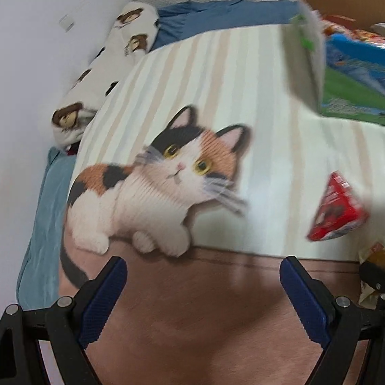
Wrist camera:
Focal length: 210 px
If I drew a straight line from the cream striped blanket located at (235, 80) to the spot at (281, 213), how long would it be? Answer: 6.5in
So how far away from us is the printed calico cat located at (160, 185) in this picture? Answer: 7.9in
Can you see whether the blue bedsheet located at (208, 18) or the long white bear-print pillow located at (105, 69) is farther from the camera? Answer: the blue bedsheet
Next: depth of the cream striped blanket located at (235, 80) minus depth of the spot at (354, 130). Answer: 2.2in
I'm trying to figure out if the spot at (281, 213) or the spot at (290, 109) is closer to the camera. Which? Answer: the spot at (281, 213)
